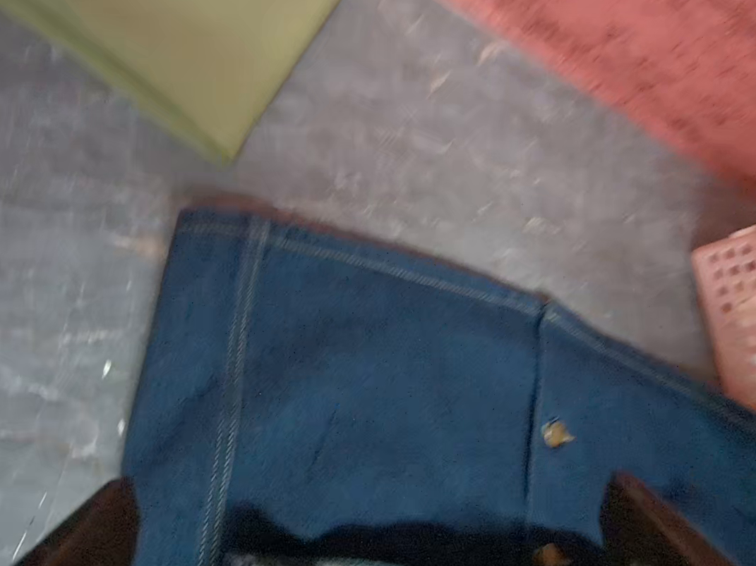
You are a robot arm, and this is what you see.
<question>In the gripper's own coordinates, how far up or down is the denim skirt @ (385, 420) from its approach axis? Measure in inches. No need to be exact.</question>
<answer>6 inches down</answer>
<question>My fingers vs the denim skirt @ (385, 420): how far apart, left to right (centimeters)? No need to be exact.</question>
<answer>1 centimeter right</answer>
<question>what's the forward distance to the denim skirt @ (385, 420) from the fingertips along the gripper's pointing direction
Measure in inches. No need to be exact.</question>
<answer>about 6 inches</answer>
